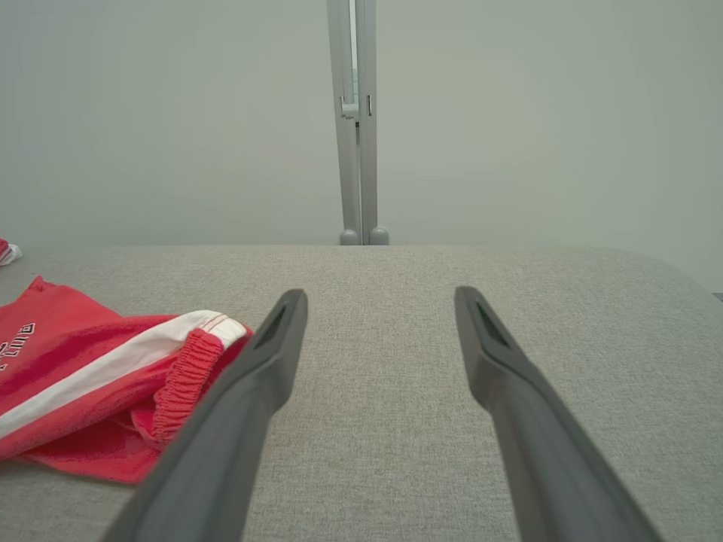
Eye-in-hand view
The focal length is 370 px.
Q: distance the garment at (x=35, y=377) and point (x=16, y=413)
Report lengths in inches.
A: Straight line: 2.1in.
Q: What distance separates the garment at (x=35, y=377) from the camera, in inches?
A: I'd estimate 9.5in.
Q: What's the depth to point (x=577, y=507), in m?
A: 0.054m.
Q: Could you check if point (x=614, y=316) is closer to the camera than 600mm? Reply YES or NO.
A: YES
